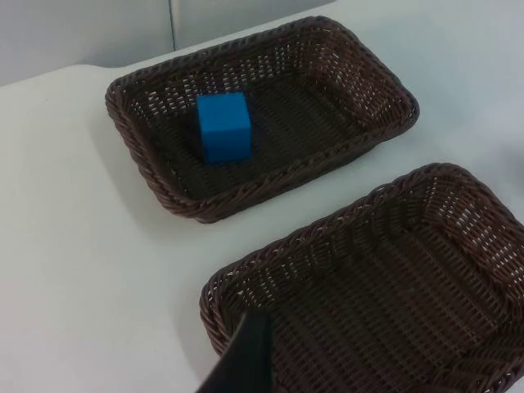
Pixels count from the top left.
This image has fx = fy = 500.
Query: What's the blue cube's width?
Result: Around 50 mm.
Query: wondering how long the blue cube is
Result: Around 71 mm.
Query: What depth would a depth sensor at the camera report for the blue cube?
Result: Around 495 mm.
